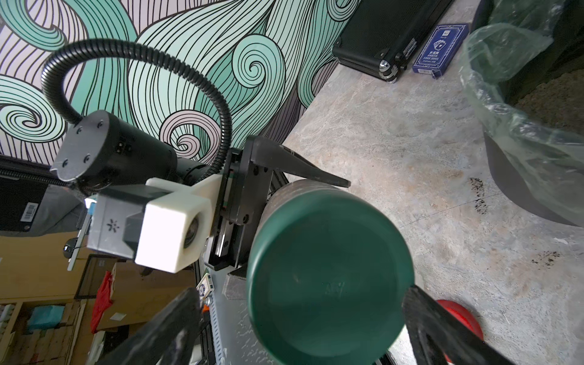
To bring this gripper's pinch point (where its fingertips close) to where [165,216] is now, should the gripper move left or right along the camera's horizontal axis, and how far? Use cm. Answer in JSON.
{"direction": "left", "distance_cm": 6.3}

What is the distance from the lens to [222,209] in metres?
0.169

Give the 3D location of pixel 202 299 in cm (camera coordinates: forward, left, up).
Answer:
(73.1, 33.9, -39.9)

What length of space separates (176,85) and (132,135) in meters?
0.436

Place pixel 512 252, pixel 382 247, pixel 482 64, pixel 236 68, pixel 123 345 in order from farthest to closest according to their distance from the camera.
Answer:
1. pixel 236 68
2. pixel 512 252
3. pixel 482 64
4. pixel 382 247
5. pixel 123 345

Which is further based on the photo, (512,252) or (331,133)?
(331,133)

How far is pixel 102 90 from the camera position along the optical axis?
1.511 ft

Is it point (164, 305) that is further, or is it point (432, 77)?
point (164, 305)

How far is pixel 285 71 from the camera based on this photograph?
1.997ft

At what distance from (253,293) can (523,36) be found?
248 millimetres

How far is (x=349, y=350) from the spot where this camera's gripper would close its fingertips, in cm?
3.4

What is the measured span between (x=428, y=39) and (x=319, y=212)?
544mm

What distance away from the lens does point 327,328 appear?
0.310 ft

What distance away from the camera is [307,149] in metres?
0.618

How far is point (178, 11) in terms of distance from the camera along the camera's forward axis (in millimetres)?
438

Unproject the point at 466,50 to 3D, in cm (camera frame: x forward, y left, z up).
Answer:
(15.9, -13.1, 9.4)

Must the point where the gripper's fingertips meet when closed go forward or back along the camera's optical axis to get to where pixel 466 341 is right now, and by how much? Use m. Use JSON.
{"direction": "back", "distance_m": 0.031}

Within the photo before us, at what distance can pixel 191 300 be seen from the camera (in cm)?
9.2

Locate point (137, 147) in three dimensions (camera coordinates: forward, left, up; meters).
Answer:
(0.162, 0.127, 0.024)

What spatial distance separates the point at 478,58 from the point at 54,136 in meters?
0.760

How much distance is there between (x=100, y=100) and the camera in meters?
0.469

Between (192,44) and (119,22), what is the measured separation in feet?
0.437

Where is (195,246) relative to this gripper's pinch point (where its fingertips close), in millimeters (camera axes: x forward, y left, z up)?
(21, 58, 15)

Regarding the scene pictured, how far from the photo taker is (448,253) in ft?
1.094

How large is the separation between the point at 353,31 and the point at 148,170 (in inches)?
22.16

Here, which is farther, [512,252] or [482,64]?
[512,252]

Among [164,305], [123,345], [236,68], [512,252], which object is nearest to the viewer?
[123,345]
